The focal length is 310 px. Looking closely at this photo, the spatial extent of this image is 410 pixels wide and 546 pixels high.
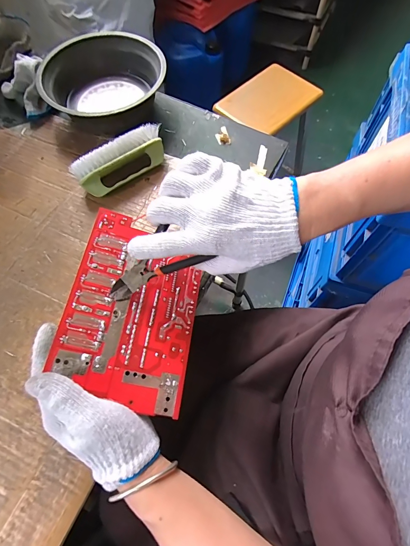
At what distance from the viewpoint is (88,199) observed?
1.444 feet

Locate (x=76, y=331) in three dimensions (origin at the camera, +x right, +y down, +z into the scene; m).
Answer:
(-0.121, 0.056, 0.293)

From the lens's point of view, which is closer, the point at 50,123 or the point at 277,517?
the point at 277,517

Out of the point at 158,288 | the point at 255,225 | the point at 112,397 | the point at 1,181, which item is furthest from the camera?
the point at 1,181

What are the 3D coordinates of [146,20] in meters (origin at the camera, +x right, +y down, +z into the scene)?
(-0.165, -0.713, 0.875)

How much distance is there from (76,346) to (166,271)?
110mm

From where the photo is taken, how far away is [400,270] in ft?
1.669

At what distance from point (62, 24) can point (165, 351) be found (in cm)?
95.9

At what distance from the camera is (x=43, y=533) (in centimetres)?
28.3

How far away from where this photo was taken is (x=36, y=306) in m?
0.376

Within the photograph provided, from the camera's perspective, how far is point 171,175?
268 millimetres

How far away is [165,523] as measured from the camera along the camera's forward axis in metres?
0.250

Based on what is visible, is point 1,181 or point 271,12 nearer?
point 1,181

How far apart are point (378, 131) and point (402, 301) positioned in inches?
19.14

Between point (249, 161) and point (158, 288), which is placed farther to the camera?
point (249, 161)

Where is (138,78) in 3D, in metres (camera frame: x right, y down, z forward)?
(-0.112, -0.328, 0.524)

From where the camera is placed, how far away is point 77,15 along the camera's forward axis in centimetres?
79.4

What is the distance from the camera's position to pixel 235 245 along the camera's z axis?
26.0 centimetres

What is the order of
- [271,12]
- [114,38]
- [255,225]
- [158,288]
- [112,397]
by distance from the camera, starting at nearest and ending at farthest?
[255,225]
[112,397]
[158,288]
[114,38]
[271,12]

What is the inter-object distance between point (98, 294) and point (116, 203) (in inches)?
6.90

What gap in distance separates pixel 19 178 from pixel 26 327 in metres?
0.231

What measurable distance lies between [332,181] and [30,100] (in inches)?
18.90

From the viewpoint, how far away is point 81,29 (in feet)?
2.687
